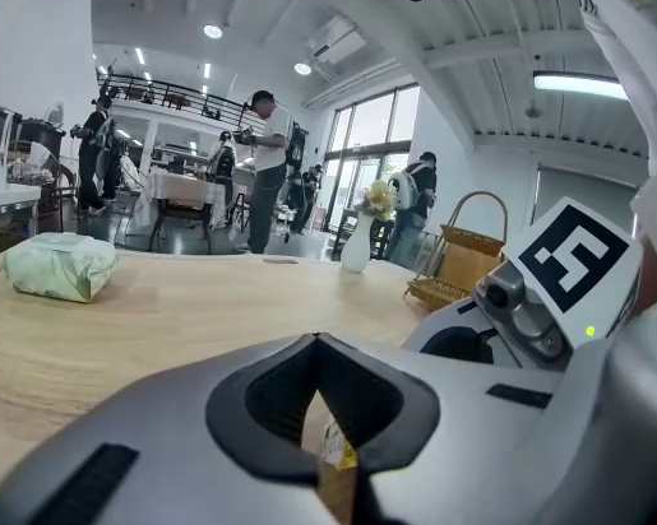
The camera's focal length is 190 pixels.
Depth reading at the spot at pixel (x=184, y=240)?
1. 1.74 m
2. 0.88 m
1.
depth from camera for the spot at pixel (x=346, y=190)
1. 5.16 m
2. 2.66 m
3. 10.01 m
1.
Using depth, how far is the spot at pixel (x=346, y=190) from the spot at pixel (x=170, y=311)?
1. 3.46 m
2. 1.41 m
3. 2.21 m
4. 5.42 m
4.
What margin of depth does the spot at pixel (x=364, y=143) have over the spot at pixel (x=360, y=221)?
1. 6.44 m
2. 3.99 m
2.
